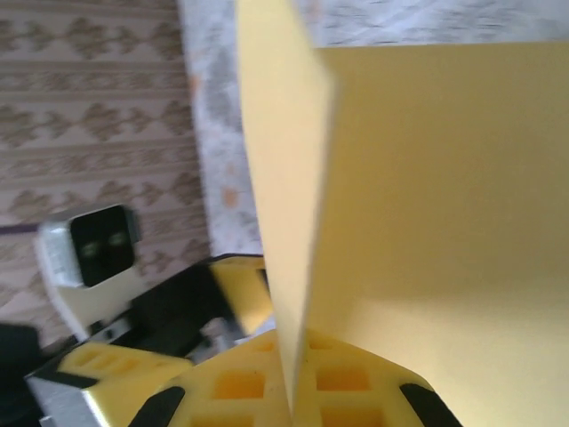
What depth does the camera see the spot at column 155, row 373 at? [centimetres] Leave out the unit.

13.3

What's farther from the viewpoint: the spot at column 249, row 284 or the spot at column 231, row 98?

spot at column 231, row 98

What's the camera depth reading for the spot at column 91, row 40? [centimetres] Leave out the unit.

59.6

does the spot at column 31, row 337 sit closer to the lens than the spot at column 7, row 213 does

Yes

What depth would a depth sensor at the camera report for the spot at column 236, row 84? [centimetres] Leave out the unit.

39.5

